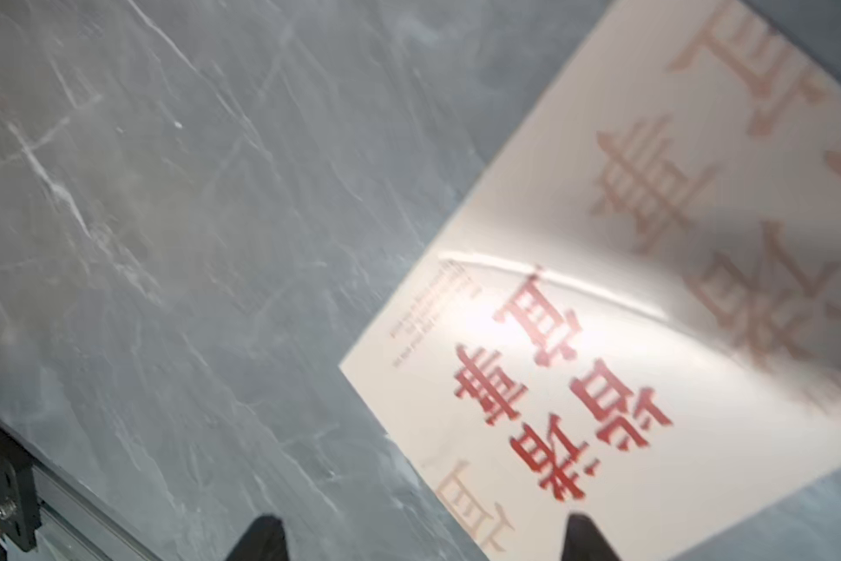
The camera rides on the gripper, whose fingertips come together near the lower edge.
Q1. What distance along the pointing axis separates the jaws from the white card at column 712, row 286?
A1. 0.04 meters.

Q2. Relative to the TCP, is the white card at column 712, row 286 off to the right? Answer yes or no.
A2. Yes.

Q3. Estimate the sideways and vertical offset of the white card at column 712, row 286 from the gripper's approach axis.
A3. Right: 0.06 meters and up: 0.02 meters.

